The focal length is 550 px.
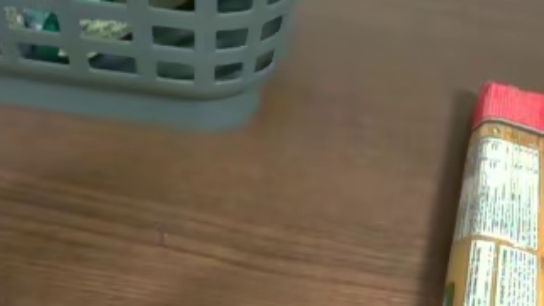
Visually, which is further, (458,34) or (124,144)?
(458,34)

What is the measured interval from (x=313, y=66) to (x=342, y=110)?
53 millimetres

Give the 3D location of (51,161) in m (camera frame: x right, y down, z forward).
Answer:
(-0.123, 0.005, 0.321)

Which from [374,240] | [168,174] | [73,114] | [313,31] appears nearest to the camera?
[374,240]

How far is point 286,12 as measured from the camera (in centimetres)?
30.3

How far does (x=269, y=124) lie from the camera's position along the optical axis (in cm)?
36.1

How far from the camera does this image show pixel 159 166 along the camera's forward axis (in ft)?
1.06

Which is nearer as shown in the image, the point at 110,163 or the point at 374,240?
the point at 374,240

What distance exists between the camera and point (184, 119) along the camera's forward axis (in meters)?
0.34

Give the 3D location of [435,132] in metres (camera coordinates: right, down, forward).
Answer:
(0.113, -0.014, 0.371)

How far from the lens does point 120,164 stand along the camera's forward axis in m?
0.32

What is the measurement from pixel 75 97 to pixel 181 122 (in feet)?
0.21

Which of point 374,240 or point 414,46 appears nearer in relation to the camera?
point 374,240

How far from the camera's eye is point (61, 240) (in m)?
0.28

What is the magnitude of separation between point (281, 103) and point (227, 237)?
12.0 cm

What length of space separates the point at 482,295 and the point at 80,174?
0.22 m

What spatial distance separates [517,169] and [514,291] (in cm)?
8.4

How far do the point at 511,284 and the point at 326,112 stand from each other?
6.84 inches

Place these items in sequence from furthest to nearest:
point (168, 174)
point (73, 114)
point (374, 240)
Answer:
point (73, 114), point (168, 174), point (374, 240)

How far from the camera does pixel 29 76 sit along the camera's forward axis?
327 mm

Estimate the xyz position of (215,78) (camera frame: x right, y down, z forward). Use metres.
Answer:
(-0.031, -0.041, 0.309)

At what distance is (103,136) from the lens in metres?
0.34

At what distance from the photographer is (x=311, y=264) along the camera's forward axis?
11.16 inches
